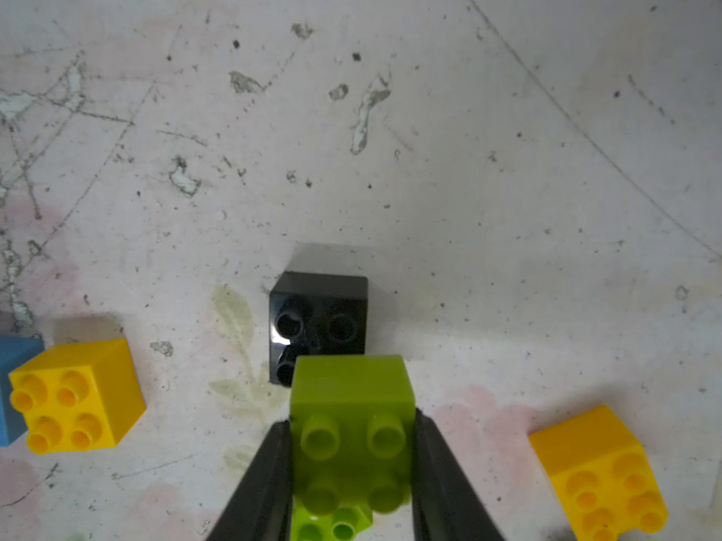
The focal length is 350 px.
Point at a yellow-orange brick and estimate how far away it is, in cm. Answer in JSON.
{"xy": [590, 456], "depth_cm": 12.2}
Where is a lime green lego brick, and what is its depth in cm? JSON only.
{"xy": [353, 395], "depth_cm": 9.0}
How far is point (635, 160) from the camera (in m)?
0.116
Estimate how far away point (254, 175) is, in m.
0.124
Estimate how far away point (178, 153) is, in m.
0.124
